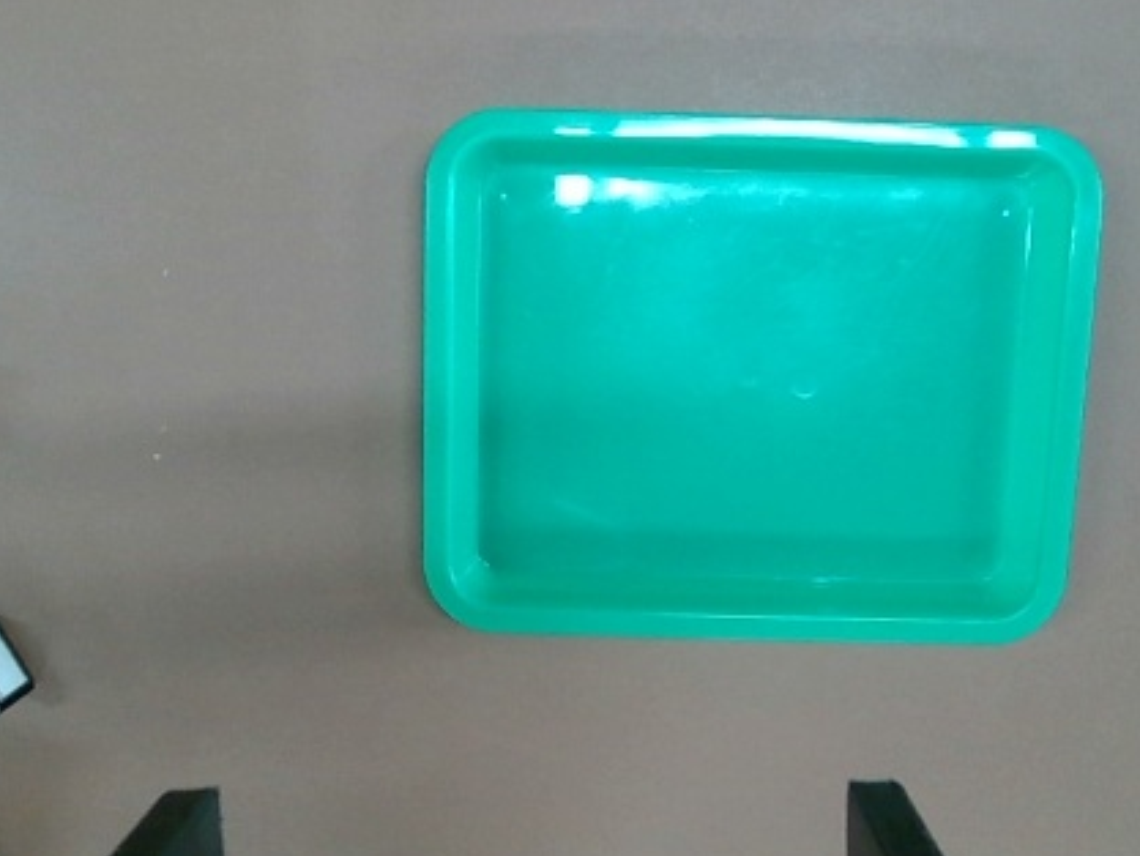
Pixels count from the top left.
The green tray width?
0.33m
